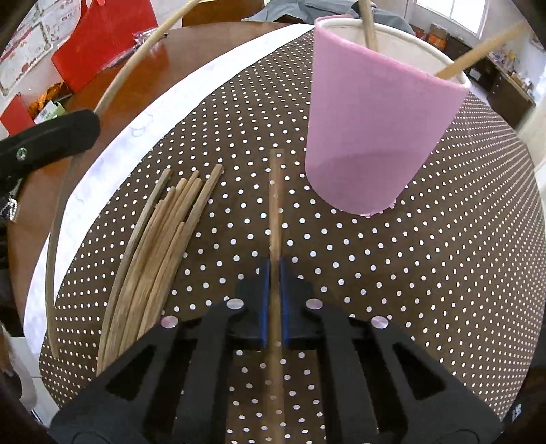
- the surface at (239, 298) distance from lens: 9 cm
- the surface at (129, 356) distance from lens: 4 cm
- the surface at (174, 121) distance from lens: 19 cm
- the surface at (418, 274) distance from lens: 12 cm
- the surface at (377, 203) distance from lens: 13 cm
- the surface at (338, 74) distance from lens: 7 cm
